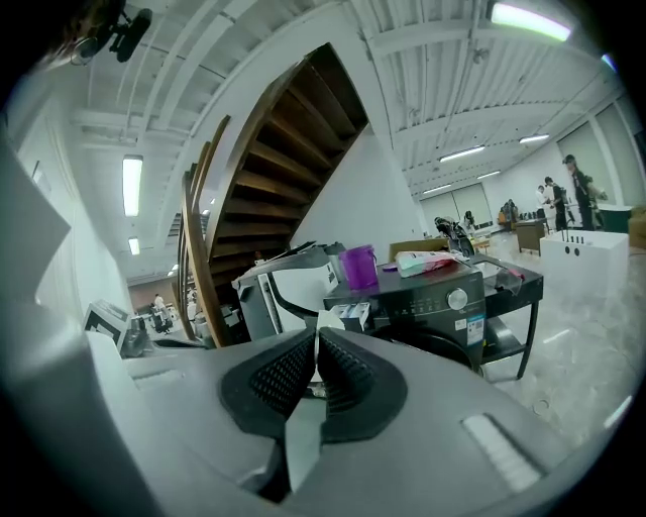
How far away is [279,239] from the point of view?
229.9 centimetres

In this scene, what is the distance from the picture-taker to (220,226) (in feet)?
4.04

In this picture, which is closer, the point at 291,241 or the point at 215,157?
the point at 215,157

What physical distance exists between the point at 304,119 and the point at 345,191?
1.01 metres

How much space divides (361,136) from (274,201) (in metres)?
1.41

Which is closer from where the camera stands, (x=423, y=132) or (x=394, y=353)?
(x=394, y=353)

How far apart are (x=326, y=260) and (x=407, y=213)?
1.36 meters

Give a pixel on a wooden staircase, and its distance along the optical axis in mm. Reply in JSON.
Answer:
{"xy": [293, 161], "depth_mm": 1427}

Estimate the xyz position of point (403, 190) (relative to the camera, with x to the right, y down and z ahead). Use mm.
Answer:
(1051, -821, 1735)

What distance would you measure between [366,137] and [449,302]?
210.6 centimetres

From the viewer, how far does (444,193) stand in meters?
3.65

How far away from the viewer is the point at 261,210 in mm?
1544

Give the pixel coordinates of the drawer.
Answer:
[352,314]

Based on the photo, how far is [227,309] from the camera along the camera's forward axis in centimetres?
160.8

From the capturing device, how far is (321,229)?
211.1 centimetres

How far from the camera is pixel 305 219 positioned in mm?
2164

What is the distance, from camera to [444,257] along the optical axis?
510mm

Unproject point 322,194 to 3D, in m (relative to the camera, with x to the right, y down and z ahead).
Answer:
(0.018, -0.821, 2.005)

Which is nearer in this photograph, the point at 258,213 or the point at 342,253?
the point at 342,253
